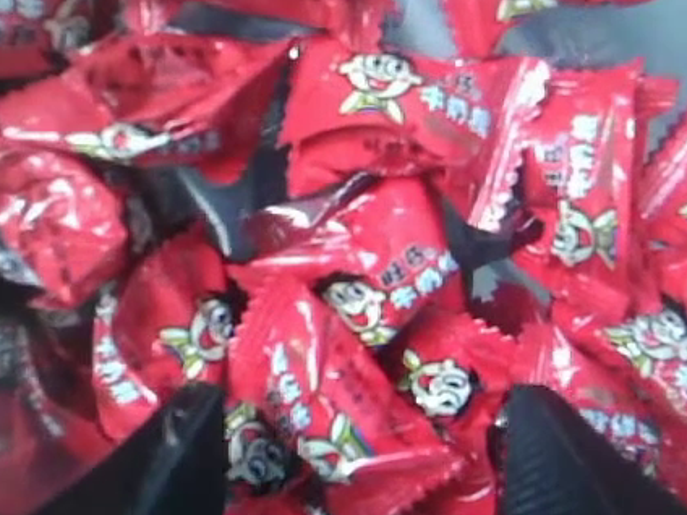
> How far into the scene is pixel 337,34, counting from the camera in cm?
12.6 centimeters
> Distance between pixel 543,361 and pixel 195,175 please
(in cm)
6.9 centimeters
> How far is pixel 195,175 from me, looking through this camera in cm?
14.0 centimeters
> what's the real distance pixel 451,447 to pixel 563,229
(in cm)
4.0 centimeters
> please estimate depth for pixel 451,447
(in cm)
13.0 centimeters
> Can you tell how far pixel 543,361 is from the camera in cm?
13.9 centimeters
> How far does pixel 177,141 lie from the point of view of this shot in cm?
12.4 centimeters
